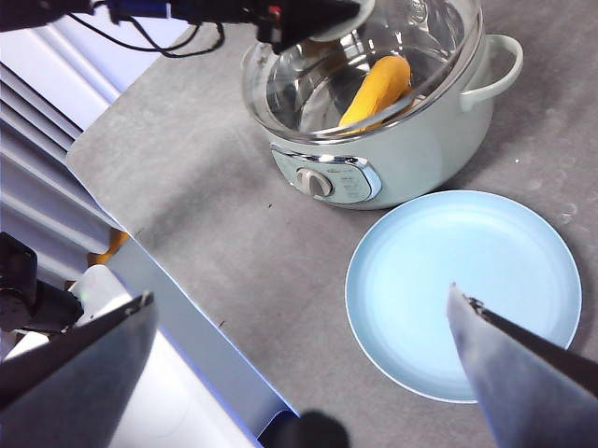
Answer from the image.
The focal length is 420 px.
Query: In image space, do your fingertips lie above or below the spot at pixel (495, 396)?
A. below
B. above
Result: B. above
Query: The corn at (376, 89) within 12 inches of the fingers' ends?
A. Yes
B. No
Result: B. No
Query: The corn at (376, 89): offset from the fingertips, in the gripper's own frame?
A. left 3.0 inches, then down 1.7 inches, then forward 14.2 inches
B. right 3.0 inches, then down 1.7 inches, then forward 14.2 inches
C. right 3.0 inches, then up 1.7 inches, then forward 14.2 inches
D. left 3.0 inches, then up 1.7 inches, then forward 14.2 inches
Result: C. right 3.0 inches, then up 1.7 inches, then forward 14.2 inches
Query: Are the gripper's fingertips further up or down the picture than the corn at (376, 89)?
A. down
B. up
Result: A. down
